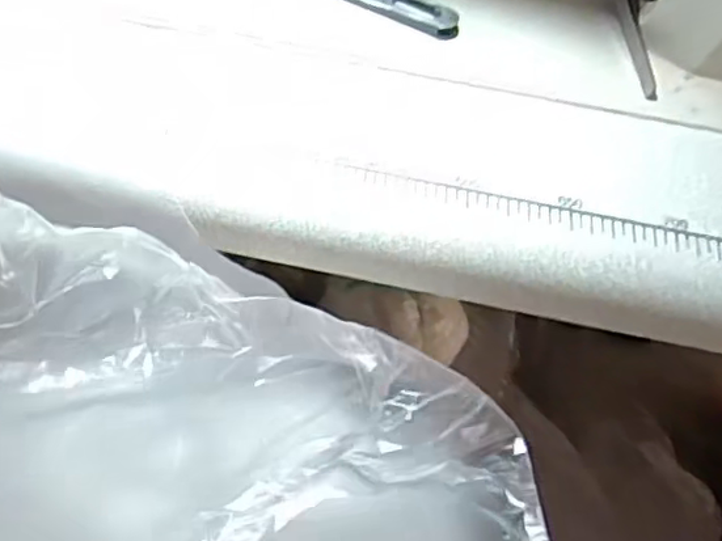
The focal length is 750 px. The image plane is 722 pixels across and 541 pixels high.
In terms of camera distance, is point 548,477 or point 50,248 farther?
point 548,477

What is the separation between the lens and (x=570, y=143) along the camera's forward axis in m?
0.399

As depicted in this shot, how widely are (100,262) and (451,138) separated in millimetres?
219

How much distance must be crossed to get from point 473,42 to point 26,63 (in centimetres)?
24.1

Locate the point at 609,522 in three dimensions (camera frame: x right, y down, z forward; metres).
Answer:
(0.253, 0.263, 0.853)

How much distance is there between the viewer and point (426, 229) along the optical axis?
36.7cm

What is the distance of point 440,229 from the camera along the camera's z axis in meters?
0.368

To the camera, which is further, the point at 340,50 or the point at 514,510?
the point at 340,50

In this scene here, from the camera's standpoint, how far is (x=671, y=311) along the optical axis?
384 millimetres

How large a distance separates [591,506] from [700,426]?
21.7 centimetres

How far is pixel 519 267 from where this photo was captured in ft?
1.227

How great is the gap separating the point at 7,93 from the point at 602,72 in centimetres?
31.4

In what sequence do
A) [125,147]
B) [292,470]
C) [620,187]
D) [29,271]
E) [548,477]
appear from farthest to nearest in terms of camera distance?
[548,477]
[620,187]
[125,147]
[292,470]
[29,271]

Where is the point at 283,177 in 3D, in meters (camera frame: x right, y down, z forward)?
(-0.039, -0.046, 0.368)

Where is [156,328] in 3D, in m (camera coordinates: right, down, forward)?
(-0.066, 0.018, 0.231)

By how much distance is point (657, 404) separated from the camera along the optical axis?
957mm

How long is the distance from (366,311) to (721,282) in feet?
0.759

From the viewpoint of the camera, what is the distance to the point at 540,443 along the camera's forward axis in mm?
897

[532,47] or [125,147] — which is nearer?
[125,147]

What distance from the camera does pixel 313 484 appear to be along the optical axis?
0.995 ft

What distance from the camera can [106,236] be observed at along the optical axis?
8.35 inches

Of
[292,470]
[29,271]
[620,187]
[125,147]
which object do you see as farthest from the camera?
[620,187]

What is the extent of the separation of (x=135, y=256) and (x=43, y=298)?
0.112 feet
